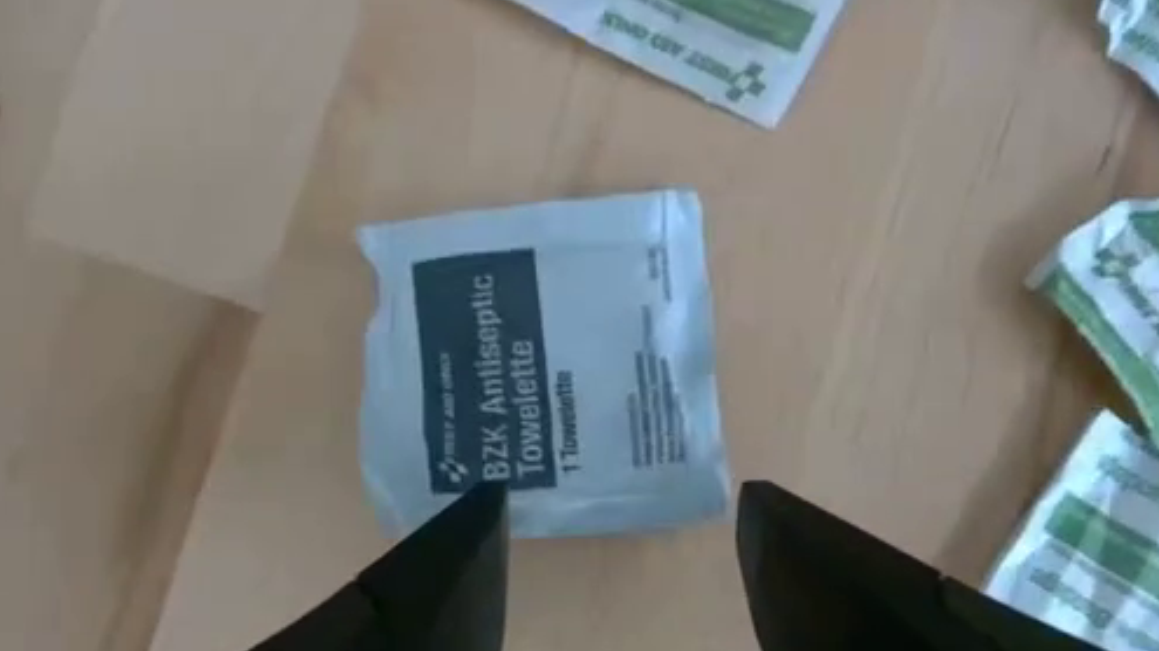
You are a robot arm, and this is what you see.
Q1. I need the width of the white sachet near <539, 336>. Answer in a sentence.
A1. The white sachet near <539, 336> is roughly 5.4 centimeters across.

Q2. depth of the white sachet near <539, 336>
Answer in a sentence.
A2. From the viewpoint of this photo, the white sachet near <539, 336> is 11.8 centimeters away.

Q3. What's the spatial distance between the green-striped bandage sachet near <722, 24> and the white sachet near <539, 336>? Answer in a sentence.
A3. The estimated distance from the white sachet near <539, 336> to the green-striped bandage sachet near <722, 24> is 5.6 centimeters.

